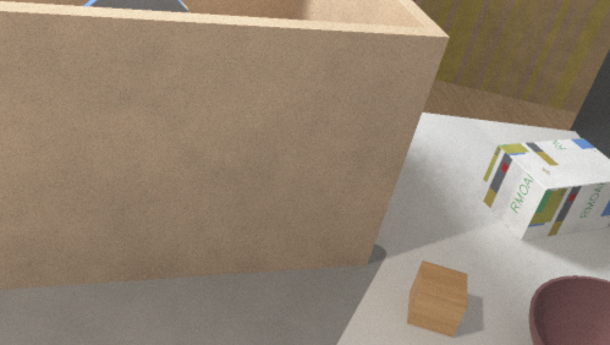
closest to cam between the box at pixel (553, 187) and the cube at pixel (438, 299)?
cube

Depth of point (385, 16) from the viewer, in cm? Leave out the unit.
59

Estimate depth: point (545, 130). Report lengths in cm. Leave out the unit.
95

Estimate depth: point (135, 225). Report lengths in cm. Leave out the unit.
55

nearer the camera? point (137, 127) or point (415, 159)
point (137, 127)

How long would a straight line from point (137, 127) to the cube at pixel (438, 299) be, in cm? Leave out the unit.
27

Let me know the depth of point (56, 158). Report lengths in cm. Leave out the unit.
49

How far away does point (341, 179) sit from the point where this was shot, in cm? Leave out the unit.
59

